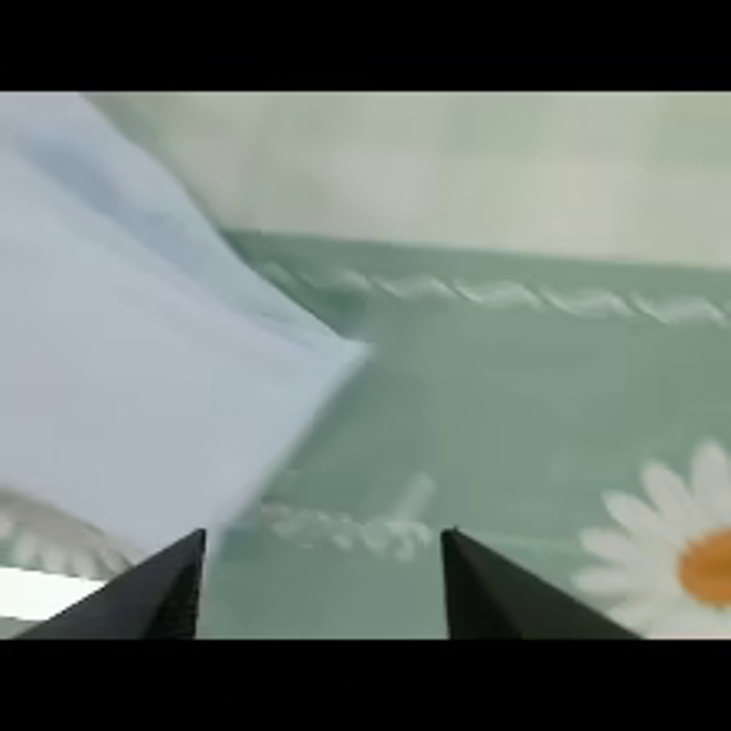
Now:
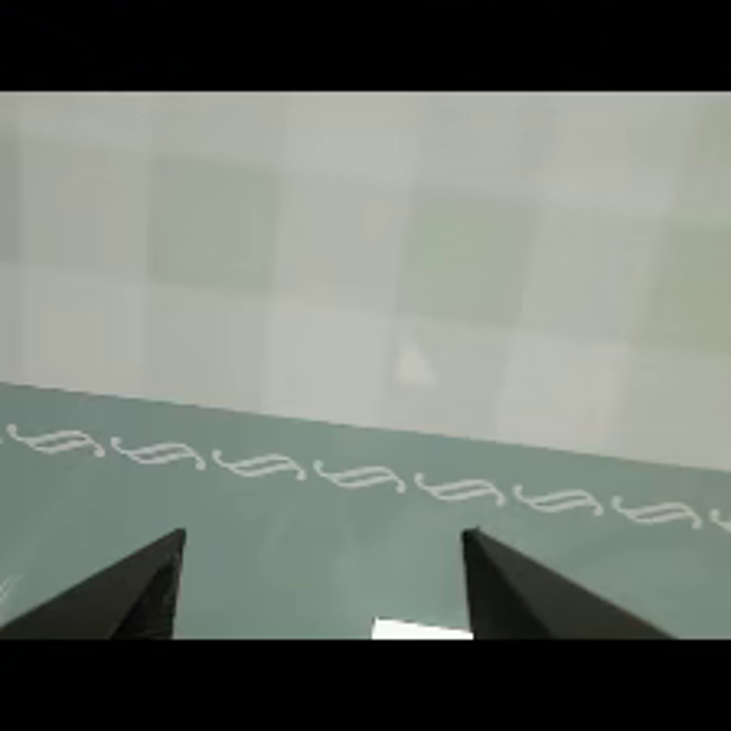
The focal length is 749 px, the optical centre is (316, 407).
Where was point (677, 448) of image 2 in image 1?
out of view
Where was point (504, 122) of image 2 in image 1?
out of view
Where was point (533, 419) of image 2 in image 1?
out of view
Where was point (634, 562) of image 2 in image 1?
out of view
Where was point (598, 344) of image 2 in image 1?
out of view
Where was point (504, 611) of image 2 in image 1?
on the gripper
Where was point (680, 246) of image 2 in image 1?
out of view
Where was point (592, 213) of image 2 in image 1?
out of view
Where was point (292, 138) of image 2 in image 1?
out of view
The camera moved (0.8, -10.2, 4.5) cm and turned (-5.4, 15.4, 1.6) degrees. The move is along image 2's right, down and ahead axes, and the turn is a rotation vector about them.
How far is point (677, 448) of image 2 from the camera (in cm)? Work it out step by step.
Match in image 1: out of view, so can't triangulate
Estimated depth ≈ 26.1 cm
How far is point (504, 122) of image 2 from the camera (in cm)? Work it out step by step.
Match in image 1: out of view, so can't triangulate
Estimated depth ≈ 22.5 cm
